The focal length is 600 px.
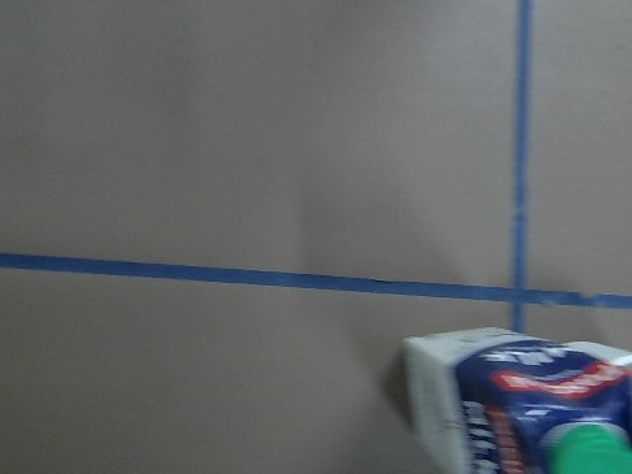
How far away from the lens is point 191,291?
414mm

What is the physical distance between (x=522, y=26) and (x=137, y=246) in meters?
0.31

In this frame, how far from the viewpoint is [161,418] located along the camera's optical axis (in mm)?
410

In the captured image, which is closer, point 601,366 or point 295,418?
point 601,366

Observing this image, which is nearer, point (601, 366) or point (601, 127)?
point (601, 366)

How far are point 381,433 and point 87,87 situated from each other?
1.013 feet

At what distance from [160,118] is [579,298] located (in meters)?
0.32

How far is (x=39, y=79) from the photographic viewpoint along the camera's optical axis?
414mm

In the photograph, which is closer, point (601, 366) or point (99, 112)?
point (601, 366)

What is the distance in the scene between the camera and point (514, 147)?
429 mm

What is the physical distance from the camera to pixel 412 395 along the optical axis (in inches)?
16.46

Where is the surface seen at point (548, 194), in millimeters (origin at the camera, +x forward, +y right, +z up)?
(429, 167, 31)

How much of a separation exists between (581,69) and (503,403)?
0.29 meters

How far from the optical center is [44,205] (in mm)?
411

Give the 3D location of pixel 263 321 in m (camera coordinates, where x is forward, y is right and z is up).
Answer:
(0.416, -0.036, -0.058)

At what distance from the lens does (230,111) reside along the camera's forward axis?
1.377ft

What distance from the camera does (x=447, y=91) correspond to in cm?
42.8

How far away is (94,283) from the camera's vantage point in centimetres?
41.1

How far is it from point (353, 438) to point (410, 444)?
4.1cm

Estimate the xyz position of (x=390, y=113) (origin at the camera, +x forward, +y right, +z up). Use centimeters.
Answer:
(42.5, 5.3, 8.7)

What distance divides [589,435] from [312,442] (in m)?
0.22
